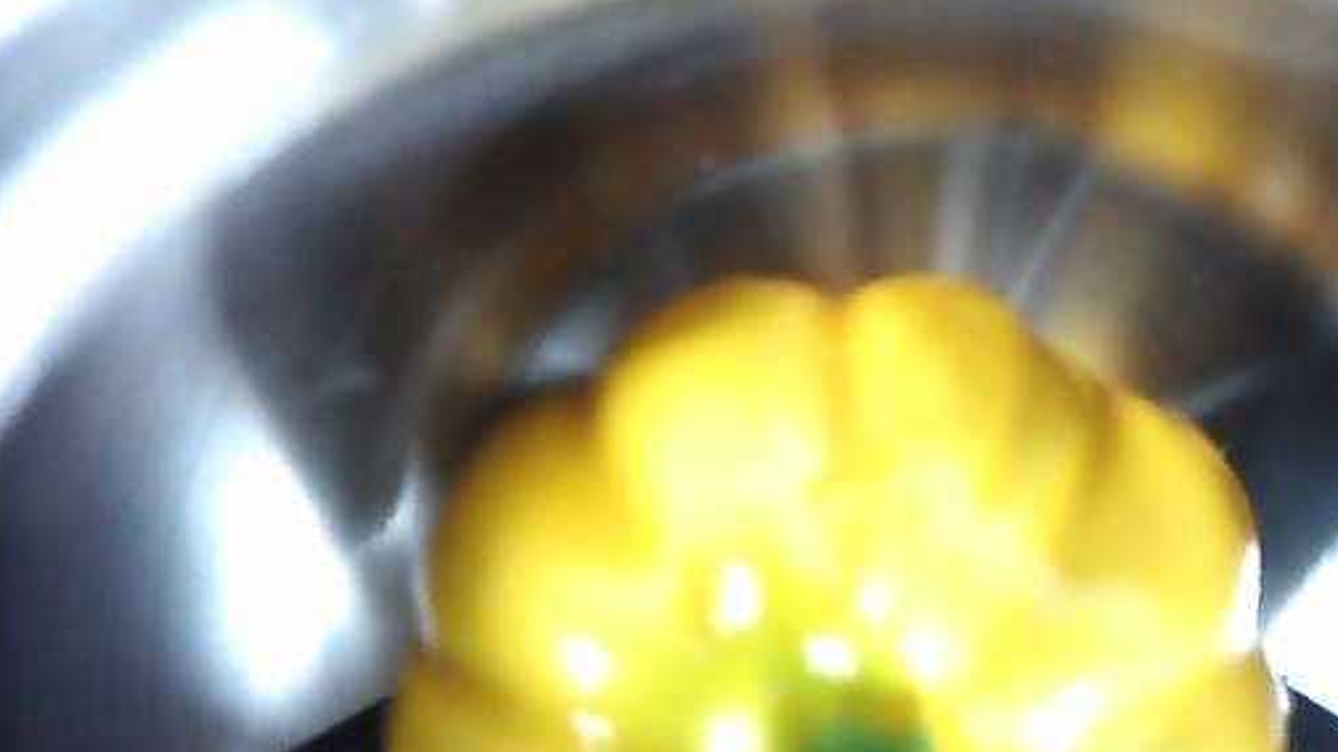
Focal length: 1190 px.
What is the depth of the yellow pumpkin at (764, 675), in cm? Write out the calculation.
Actual size ~ 6.7 cm
Edge pixels: (406, 675), (1267, 675)
Apparent size = 1267 - 406 = 861 px
Depth = focal length * actual size / apparent size = 1190 * 6.7 / 861 = 9.3 cm
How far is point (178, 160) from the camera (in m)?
0.139
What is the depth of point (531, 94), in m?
0.139
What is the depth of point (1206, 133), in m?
0.145
